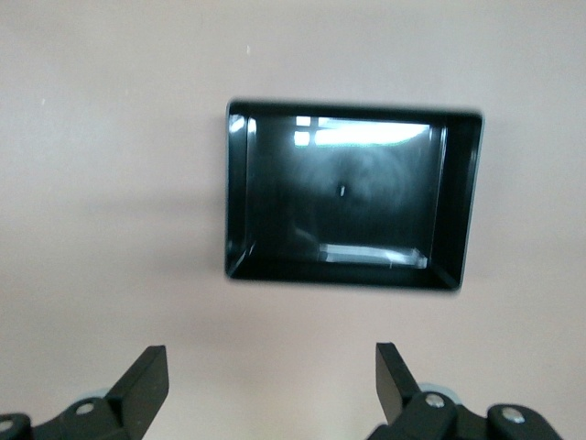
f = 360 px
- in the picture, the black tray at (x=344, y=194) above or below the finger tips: above
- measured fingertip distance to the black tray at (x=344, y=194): 42cm
